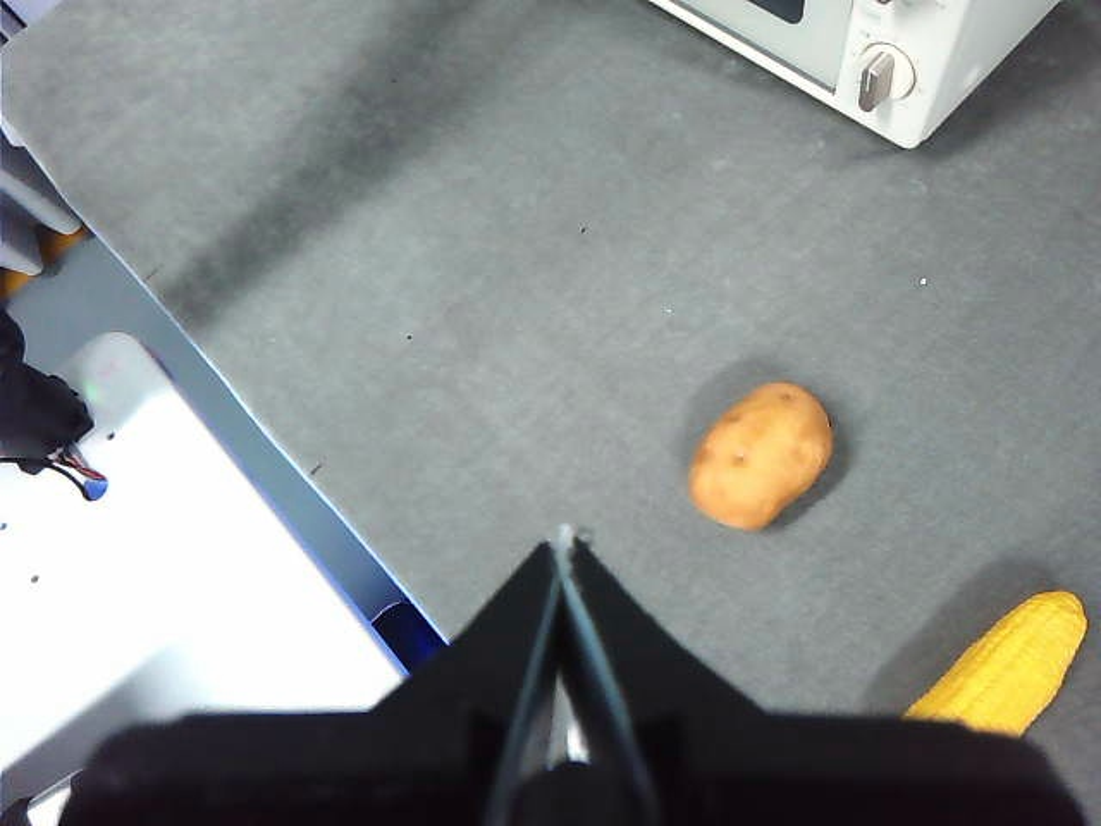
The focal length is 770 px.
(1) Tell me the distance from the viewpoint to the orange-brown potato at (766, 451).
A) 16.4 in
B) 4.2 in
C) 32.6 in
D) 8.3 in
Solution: A
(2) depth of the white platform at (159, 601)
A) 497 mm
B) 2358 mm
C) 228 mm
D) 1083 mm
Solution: A
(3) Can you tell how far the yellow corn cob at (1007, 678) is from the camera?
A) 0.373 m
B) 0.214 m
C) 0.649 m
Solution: A
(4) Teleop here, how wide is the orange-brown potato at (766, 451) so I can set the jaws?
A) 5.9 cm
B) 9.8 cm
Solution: A
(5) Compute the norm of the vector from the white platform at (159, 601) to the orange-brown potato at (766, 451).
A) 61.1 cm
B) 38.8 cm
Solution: B
